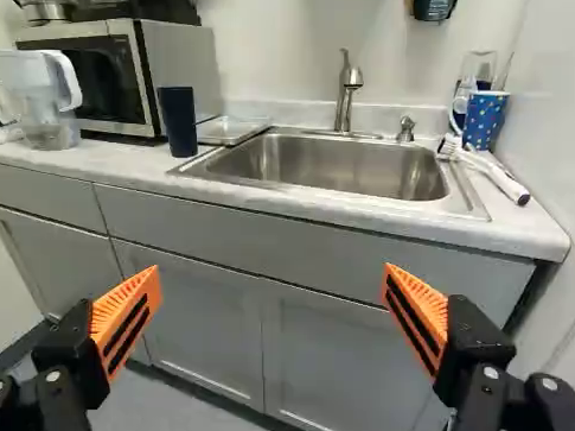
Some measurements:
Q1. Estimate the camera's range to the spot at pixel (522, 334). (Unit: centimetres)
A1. Roughly 50.0 centimetres.

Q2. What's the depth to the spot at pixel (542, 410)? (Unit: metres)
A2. Roughly 0.100 metres.

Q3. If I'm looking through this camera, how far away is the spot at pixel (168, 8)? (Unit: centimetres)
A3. Roughly 80.6 centimetres.

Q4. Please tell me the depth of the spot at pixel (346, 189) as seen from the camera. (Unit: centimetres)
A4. Roughly 96.4 centimetres.

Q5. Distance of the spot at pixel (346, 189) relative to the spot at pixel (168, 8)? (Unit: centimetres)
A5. Roughly 77.2 centimetres.

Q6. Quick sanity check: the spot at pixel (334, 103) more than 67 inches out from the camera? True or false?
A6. False.

